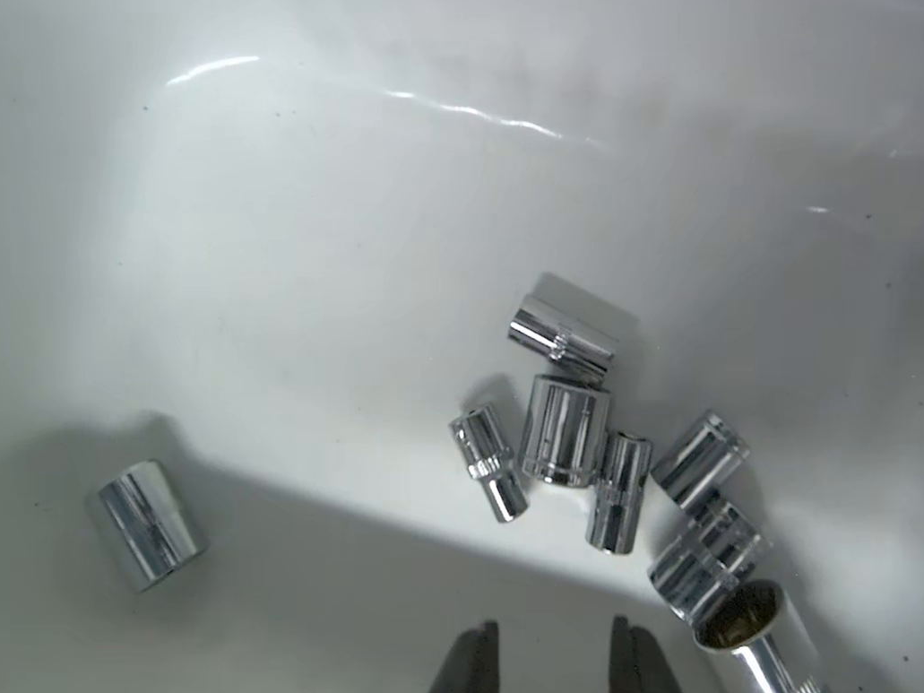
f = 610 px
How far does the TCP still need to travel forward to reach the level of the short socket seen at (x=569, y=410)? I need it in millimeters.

57 millimeters along the approach axis.

